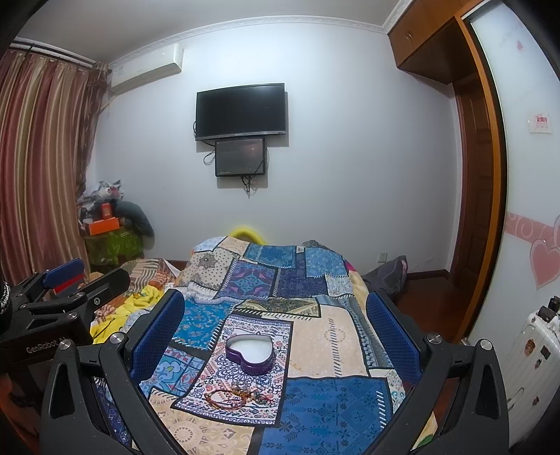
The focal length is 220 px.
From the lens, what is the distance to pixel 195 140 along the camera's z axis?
1652 mm

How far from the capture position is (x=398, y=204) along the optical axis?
1.654 meters

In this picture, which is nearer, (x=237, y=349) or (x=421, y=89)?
(x=237, y=349)

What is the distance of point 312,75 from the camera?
56.79 inches

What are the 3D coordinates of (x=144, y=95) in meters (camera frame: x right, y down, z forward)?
(-1.275, -1.353, 1.554)

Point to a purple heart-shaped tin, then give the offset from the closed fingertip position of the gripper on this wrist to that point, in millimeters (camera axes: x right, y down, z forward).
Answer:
(249, 352), offset (-49, 209, 261)

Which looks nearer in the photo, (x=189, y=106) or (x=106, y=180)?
(x=189, y=106)

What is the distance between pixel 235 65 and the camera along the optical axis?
145.7 centimetres

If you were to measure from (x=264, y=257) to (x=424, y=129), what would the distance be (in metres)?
1.821

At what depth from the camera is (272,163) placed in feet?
5.442

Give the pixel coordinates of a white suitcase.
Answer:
[531,353]

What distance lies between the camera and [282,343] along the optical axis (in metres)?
0.454

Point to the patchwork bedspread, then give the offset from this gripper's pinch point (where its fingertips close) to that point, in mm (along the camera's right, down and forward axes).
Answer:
[333,336], offset (147, 222, 346)

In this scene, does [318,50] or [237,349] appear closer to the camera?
[237,349]

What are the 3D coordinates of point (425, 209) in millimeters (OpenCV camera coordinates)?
(1419, -200, 1639)

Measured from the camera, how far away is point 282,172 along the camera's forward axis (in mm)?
1670

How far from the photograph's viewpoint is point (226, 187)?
5.682 ft

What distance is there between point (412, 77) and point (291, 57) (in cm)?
117.1

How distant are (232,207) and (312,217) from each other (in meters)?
0.656

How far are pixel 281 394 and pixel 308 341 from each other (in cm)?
17.9
